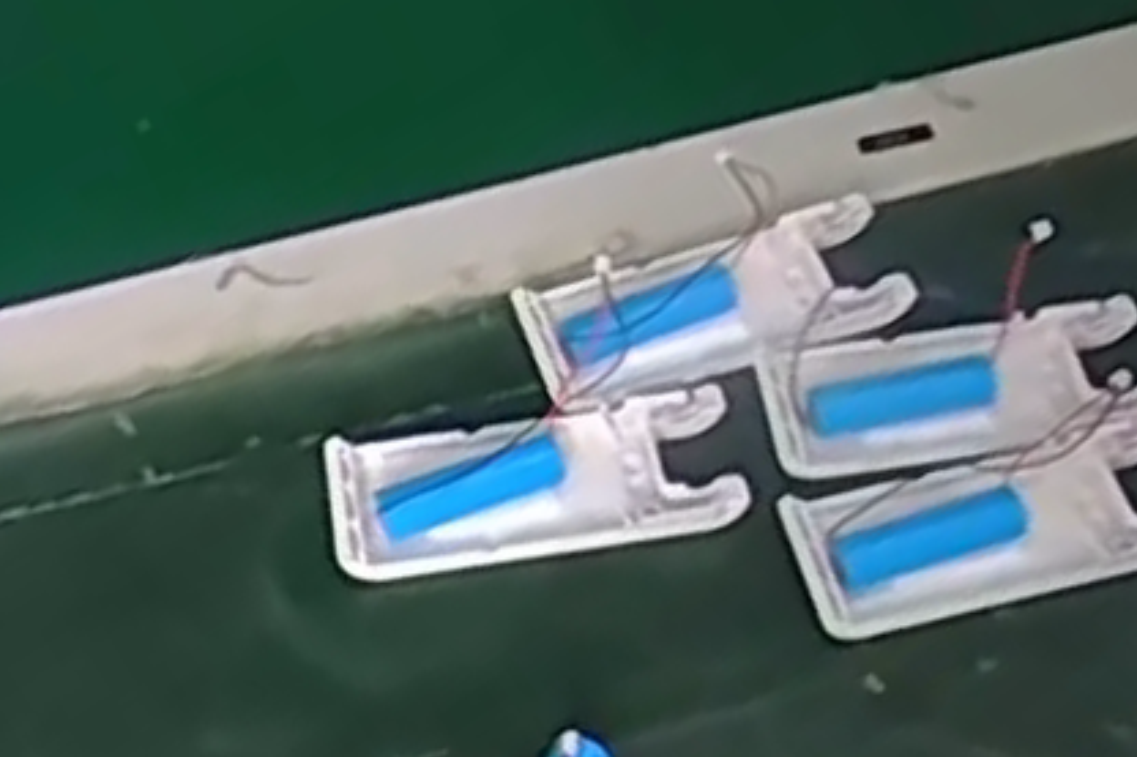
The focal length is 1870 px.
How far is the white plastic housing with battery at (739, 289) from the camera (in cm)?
51.3
